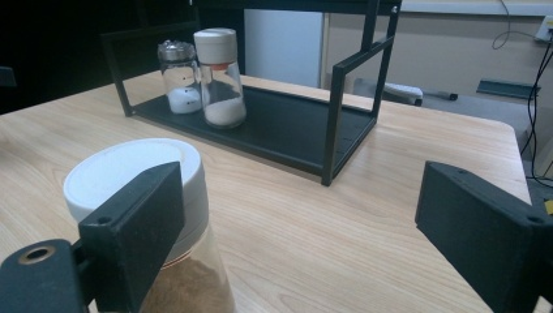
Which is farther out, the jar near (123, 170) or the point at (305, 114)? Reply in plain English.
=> Seen from the camera, of the jar near (123, 170) and the point at (305, 114) the further one is the point at (305, 114).
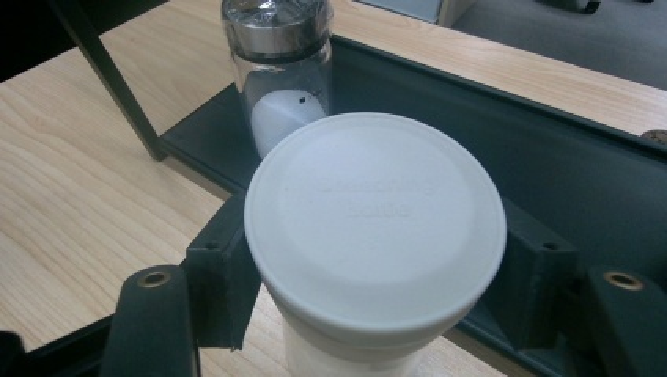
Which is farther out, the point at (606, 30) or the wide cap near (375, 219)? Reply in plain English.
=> Seen from the camera, of the point at (606, 30) and the wide cap near (375, 219) the further one is the point at (606, 30).
